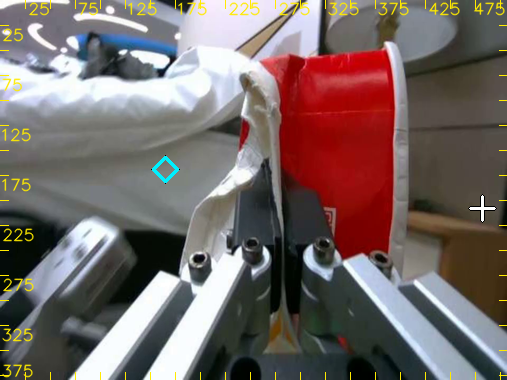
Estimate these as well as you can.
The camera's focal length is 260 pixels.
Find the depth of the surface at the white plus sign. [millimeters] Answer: 636 mm.
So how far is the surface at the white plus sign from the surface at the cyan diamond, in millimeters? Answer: 781 mm.
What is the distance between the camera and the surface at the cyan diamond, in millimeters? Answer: 588 mm.
